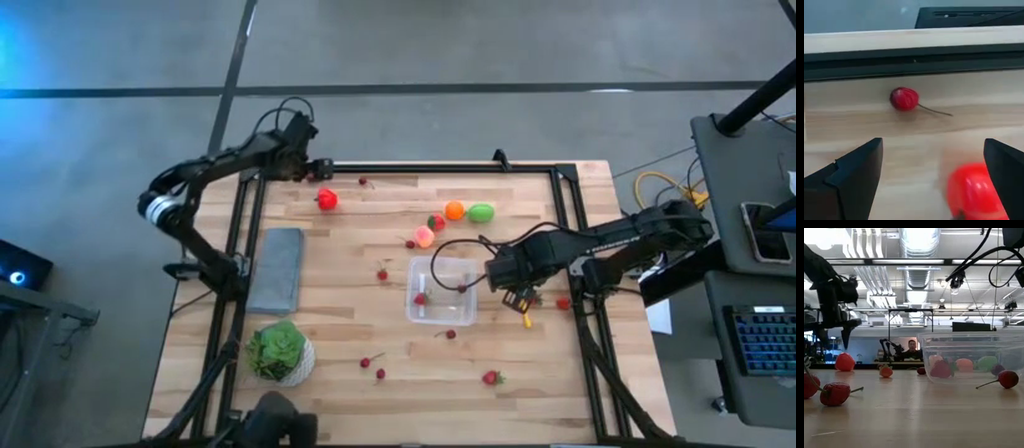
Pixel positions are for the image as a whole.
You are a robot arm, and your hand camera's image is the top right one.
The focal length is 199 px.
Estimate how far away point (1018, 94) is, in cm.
18.4
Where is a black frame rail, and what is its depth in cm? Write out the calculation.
Pixel: (921, 58)
Edge pixels: (928, 48), (929, 73)
Size in pixels = √((929 − 928)² + (73 − 48)²) = 25 px
Physical size ≈ 2.0 cm
Depth = focal length × physical size ÷ size in pixels = 199 × 2.0 ÷ 25 = 15.9 cm
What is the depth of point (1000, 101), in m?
0.183
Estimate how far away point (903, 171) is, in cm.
17.6
